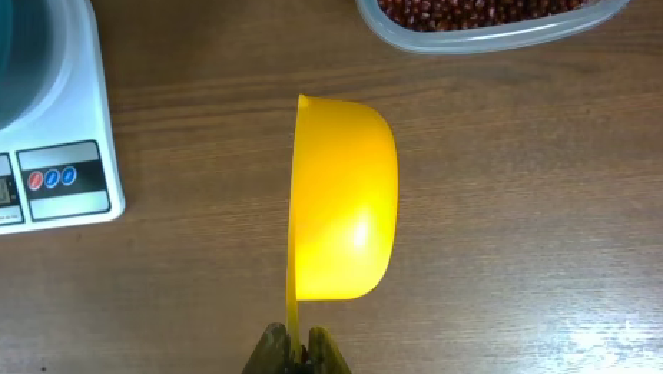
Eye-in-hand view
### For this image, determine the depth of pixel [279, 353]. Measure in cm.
7.8 cm or so.

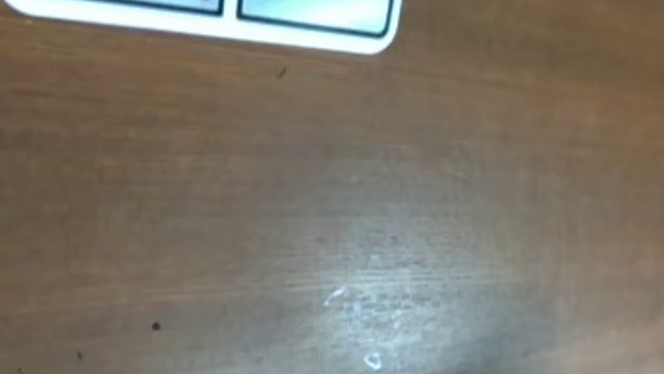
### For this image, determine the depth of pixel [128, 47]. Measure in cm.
23.4 cm or so.

